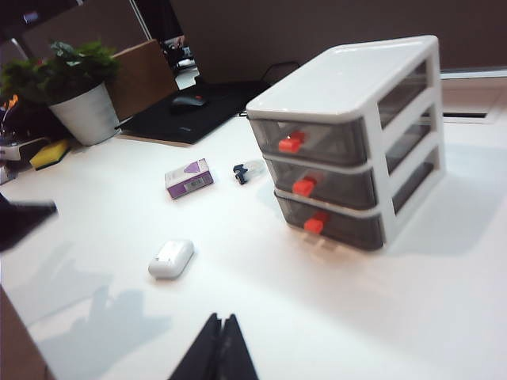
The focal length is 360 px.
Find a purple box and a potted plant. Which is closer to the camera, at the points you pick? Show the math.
Purple box: pixel (191, 177), depth ≈ 57.6 cm
Potted plant: pixel (66, 82), depth ≈ 90.8 cm
Depths: 57.6 < 90.8
Closer: purple box
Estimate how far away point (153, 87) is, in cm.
109.8
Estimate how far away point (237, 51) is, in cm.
91.2
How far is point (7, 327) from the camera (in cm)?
44.0
